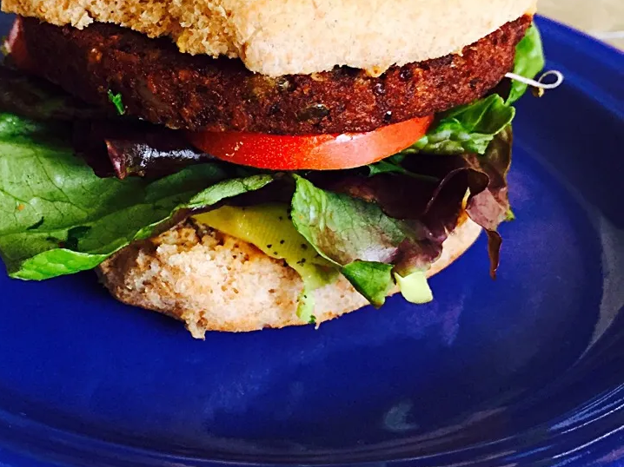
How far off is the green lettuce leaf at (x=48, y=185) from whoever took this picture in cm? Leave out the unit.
29.1
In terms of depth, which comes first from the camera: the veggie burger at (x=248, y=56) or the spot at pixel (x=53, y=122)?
veggie burger at (x=248, y=56)
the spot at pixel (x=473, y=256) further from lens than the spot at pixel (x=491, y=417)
Yes
